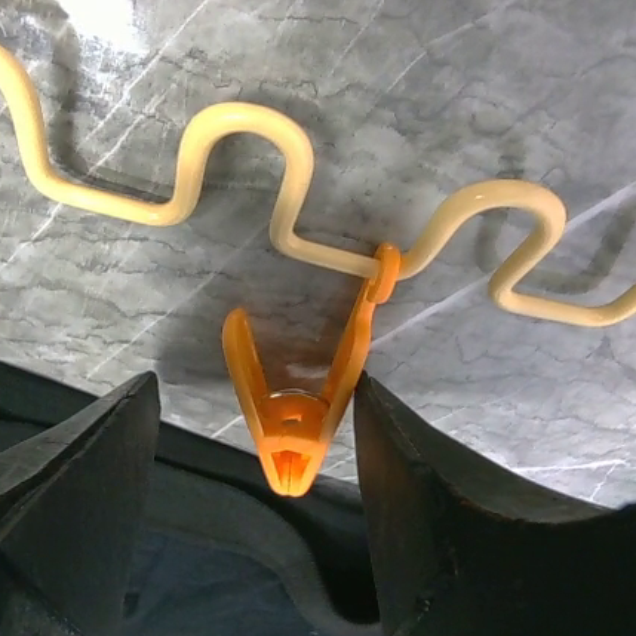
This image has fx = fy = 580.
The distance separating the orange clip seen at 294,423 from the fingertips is 1.4 centimetres.
